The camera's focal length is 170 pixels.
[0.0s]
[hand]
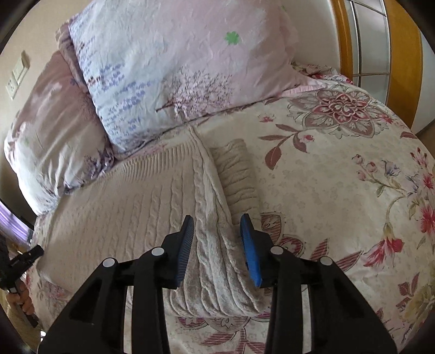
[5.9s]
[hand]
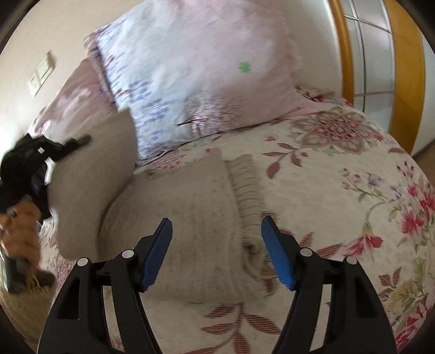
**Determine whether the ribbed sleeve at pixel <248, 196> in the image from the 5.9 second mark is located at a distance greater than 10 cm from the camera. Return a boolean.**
True

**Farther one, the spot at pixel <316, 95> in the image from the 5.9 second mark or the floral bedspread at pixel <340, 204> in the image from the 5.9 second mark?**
The spot at pixel <316, 95> in the image from the 5.9 second mark.

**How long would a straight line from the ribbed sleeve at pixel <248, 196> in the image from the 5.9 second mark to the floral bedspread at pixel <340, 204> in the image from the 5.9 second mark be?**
12.1 cm.

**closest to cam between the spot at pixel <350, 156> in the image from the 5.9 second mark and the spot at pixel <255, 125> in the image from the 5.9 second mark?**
The spot at pixel <350, 156> in the image from the 5.9 second mark.

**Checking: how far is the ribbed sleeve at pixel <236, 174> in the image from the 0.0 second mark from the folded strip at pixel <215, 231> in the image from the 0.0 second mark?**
6.8 cm.

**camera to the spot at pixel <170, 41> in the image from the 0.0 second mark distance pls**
18.4 cm.

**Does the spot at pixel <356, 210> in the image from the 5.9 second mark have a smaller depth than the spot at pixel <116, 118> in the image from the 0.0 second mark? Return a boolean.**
True

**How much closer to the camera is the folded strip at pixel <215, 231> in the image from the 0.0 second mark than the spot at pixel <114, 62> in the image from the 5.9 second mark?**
12.5 cm.

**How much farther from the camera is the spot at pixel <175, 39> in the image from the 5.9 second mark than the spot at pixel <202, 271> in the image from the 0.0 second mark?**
11.2 cm.

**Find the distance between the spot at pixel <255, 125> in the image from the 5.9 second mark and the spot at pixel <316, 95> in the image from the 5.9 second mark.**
21.1 cm.

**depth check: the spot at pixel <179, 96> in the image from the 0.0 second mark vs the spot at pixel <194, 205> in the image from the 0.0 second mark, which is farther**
The spot at pixel <179, 96> in the image from the 0.0 second mark.

